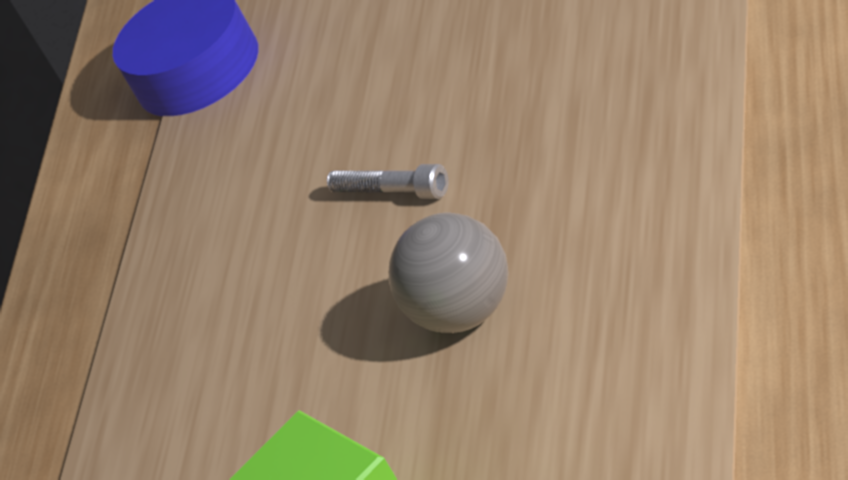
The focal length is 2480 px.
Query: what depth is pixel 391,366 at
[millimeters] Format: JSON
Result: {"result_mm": 829}
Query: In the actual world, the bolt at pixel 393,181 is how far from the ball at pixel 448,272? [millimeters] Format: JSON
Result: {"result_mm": 92}
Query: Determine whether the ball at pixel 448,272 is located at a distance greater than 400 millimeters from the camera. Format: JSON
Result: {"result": true}
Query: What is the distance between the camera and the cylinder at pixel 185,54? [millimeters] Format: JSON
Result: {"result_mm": 971}
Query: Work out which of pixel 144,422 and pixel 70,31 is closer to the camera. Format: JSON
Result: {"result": "pixel 144,422"}
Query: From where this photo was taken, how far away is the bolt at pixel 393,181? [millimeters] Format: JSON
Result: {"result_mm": 886}
